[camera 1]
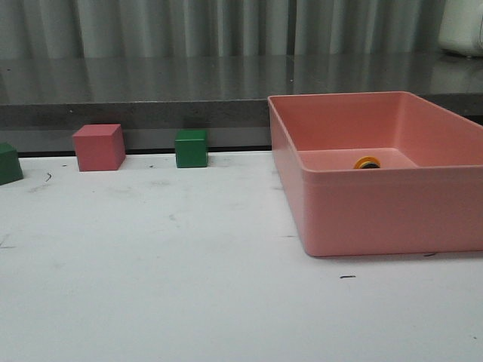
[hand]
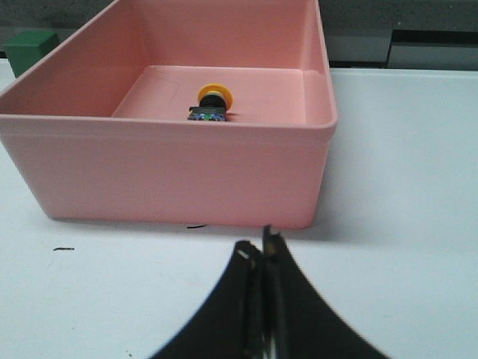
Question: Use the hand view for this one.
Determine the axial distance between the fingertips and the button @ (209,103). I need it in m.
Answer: About 0.316 m, forward only.

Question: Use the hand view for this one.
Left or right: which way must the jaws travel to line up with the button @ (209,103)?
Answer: Pretty sure it's left.

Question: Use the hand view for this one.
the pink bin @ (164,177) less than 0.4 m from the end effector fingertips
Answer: yes

